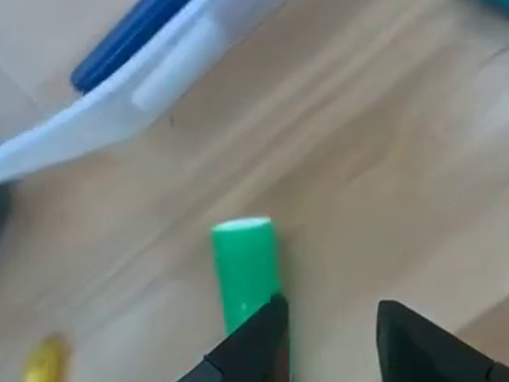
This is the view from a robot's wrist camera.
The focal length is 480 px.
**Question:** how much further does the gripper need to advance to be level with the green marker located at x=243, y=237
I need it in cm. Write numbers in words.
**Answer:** Three centimetres.

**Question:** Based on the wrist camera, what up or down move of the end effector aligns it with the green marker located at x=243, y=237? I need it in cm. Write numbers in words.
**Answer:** One centimetre up.

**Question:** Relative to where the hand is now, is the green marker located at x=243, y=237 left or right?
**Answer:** Left.

